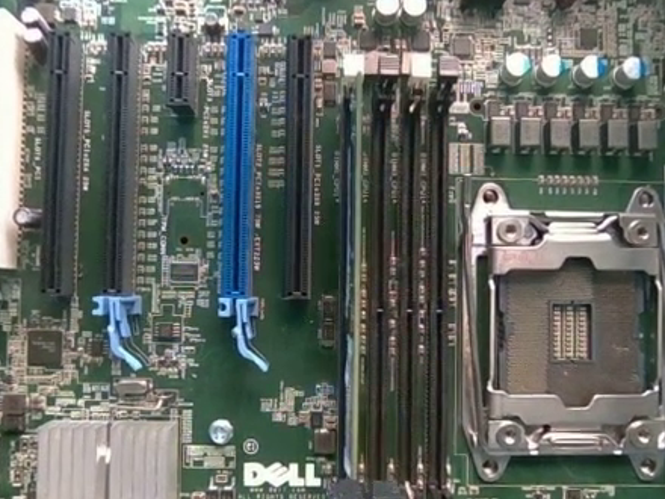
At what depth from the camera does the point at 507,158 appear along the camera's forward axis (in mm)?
215

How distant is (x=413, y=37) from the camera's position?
0.218 m

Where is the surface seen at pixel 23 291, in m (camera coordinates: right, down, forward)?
(-0.109, 0.015, 0.209)

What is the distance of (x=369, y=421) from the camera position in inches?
8.01

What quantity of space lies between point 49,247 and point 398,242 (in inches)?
4.70

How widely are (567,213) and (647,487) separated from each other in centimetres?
10.2

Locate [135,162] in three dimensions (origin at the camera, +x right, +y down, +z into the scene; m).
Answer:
(-0.070, -0.031, 0.211)

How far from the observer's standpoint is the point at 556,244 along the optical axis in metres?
0.205

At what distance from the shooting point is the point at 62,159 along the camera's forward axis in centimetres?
20.4

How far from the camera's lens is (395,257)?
21.0 centimetres

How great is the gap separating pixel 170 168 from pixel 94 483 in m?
0.110

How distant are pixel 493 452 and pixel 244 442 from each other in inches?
3.41

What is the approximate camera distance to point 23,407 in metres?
0.204

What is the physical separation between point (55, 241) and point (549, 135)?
0.175 metres

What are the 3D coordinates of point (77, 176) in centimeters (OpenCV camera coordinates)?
(-9.0, -2.6, 21.2)

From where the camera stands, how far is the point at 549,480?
0.677ft

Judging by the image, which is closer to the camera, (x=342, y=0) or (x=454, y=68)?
(x=454, y=68)

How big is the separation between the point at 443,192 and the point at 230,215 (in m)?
0.075

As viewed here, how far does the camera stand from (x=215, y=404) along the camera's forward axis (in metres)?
0.207
